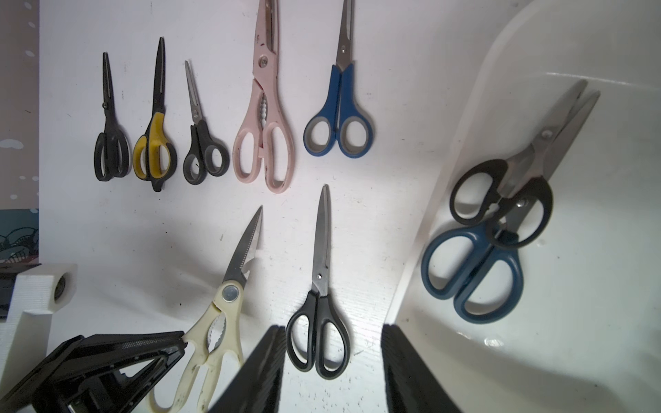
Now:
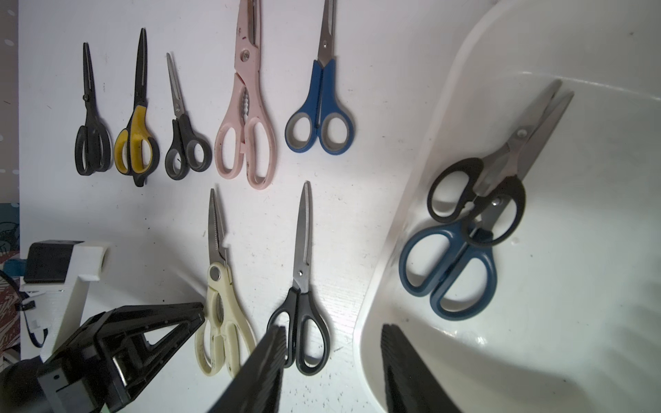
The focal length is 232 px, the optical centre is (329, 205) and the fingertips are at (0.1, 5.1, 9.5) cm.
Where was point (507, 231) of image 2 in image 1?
[534, 233]
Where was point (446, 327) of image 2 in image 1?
[470, 331]
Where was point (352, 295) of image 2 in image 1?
[371, 298]
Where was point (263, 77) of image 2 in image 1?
[281, 82]
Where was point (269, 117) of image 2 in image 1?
[287, 121]
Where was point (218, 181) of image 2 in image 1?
[236, 185]
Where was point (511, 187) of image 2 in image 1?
[537, 188]
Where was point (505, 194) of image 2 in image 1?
[530, 196]
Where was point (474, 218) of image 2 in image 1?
[498, 219]
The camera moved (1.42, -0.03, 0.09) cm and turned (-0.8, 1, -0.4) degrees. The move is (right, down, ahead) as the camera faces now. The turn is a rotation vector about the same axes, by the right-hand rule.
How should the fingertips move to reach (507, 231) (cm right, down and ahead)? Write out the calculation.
Match in image 1: (534, 233)
Lens distortion: small
Corrected for the turn = (534, 233) rotated by (0.8, -1, 0.4) degrees = (526, 231)
Parallax in x = 526 - 507 = 19 px
Pixels from centre = 526 - 329 = 197 px
Depth = (focal length * move right - pixels from centre * move ahead) / parallax = (232 * 1.42 - 197 * 0.09) / 19 = (329.44 - 17.73) / 19 = 311.71 / 19 = 16.4 cm
Right of the camera = (x - centre x) * depth / focal length = (507 - 329) * 16.4 / 232 = 12.6 cm
Down from the camera = (y - centre y) * depth / focal length = (231 - 205) * 16.4 / 232 = 1.8 cm
Offset = (right, down, depth) - fingertips = (12.6, 1.8, 16.4) - (0.1, 5.1, 9.5) = (12.5, -3.3, 6.9) cm
Between the fingers? no
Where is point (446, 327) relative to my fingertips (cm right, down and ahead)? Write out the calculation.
Match in image 1: (470, 331)
Lens distortion: small
Corrected for the turn = (470, 331) rotated by (0.8, -1, 0.4) degrees = (463, 327)
Parallax in x = 463 - 446 = 17 px
Pixels from centre = 463 - 329 = 134 px
Depth = (focal length * move right - pixels from centre * move ahead) / parallax = (232 * 1.42 - 134 * 0.09) / 17 = (329.44 - 12.06) / 17 = 317.38 / 17 = 18.7 cm
Right of the camera ~ 9.5 cm
Down from the camera ~ 9.2 cm
Offset = (right, down, depth) - fingertips = (9.5, 9.2, 18.7) - (0.1, 5.1, 9.5) = (9.4, 4.1, 9.2) cm
Between the fingers? no
